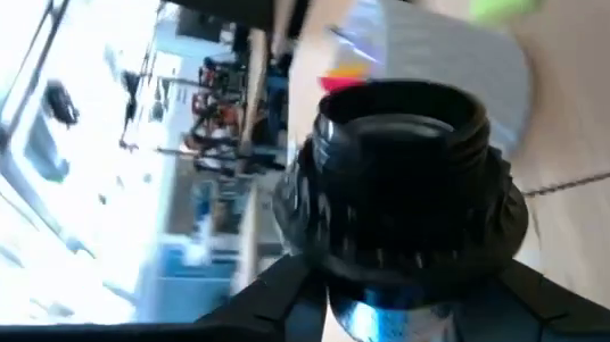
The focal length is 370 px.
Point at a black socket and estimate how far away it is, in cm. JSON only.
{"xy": [401, 209], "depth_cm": 7.0}
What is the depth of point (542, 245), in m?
0.243
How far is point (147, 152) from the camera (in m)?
4.018
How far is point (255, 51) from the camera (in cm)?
309.1
